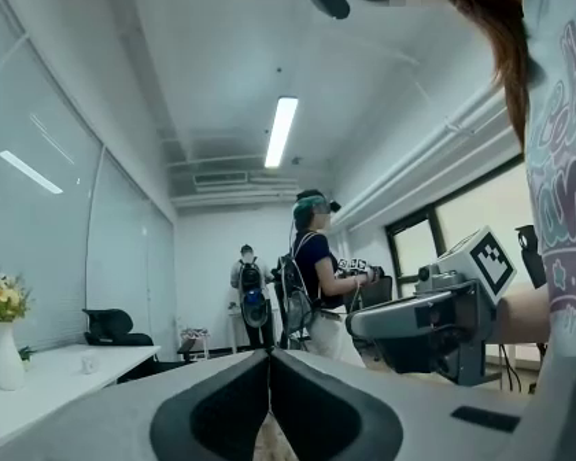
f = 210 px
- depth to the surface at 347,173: 3.55 meters
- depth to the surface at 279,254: 3.70 meters
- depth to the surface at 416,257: 2.75 meters
